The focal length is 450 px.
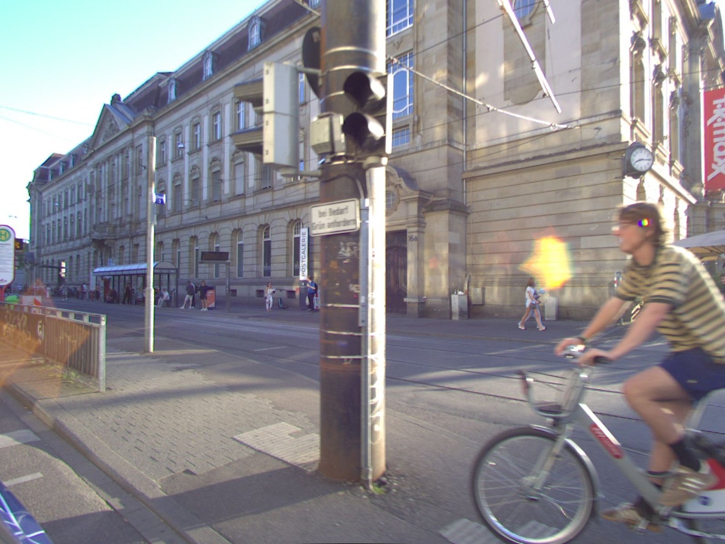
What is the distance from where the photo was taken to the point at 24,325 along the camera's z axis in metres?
8.83

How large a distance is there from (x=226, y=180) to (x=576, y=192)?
24.9m

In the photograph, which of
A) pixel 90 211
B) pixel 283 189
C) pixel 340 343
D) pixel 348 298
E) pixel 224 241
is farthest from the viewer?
pixel 90 211

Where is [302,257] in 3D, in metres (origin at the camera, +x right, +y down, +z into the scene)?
(-3.52, -0.83, 26.28)

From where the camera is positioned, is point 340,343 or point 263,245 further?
point 263,245

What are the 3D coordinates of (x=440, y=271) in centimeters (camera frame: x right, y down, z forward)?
(338, -3, 1968)

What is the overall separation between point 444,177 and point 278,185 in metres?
13.1

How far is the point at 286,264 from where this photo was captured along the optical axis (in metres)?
28.4

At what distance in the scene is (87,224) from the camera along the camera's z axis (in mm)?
55421

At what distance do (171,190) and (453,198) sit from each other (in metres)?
29.3

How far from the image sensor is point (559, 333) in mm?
13417

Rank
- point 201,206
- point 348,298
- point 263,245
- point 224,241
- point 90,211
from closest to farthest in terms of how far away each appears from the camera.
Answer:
point 348,298 < point 263,245 < point 224,241 < point 201,206 < point 90,211

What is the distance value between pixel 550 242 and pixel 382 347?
32.1 feet

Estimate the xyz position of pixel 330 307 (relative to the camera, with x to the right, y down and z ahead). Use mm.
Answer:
(-1749, 1884, 24512)

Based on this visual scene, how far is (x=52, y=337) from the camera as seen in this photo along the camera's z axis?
745 centimetres

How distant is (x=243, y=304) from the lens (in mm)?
31089

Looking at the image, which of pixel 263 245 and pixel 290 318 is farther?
pixel 263 245

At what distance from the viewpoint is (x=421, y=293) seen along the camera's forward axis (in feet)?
65.9

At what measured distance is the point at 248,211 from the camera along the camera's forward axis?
31.4 meters

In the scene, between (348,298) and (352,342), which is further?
(348,298)

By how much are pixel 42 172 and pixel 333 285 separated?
75.8 m

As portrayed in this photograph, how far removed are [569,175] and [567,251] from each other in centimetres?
286

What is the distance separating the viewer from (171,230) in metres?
39.8
